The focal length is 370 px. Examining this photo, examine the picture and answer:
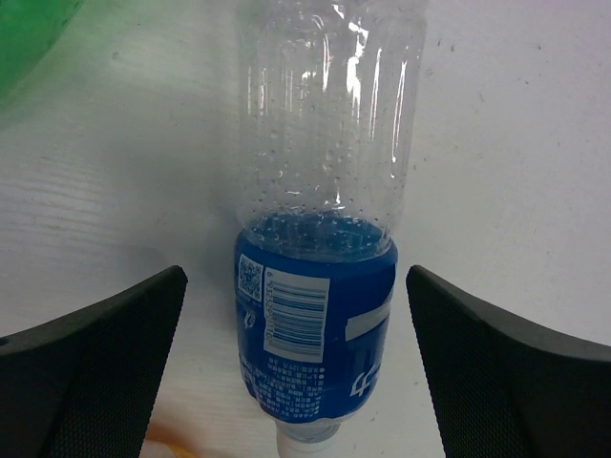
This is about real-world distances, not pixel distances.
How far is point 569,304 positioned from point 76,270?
300mm

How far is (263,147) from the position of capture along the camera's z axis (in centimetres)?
16.4

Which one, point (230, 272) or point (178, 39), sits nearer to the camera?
point (178, 39)

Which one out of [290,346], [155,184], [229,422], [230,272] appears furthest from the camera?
[229,422]

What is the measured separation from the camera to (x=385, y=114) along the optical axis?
176mm

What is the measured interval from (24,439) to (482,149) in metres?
0.212

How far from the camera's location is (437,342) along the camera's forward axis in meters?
0.116

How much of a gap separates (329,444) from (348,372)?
12.0 centimetres

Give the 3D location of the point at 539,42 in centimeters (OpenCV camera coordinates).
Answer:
(11.8, -9.8, 19.0)

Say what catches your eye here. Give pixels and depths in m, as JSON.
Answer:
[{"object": "blue label", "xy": [315, 315], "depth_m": 0.126}]

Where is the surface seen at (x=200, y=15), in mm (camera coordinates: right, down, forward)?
(-43, -84, 142)

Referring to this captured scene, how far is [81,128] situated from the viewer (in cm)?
14.2

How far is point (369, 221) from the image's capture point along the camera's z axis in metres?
0.191

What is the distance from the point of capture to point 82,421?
0.087 m

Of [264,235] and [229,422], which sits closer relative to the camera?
[264,235]

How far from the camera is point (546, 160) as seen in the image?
21.4 centimetres

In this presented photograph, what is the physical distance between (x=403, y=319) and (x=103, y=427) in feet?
0.533

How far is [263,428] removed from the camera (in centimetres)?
21.1
